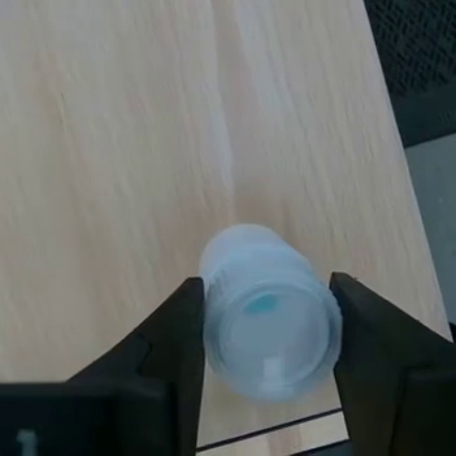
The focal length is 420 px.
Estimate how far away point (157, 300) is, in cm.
16.3
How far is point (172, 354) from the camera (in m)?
0.069
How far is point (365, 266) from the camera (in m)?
0.163
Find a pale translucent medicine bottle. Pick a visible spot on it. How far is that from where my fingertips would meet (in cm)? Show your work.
Where the fingertips would meet: pixel (255, 296), depth ≈ 10.9 cm
Pale translucent medicine bottle: pixel (270, 315), depth ≈ 9.2 cm
Ahead = object depth − fingertip depth = 9.2 − 10.9 = -1.7 cm
Right of the fingertips ≈ 0.2 cm
Down from the fingertips ≈ 0.1 cm
Total distance = √(ahead² + right² + down²) = √((-1.7)² + 0.2² + 0.1²) = 1.7 cm
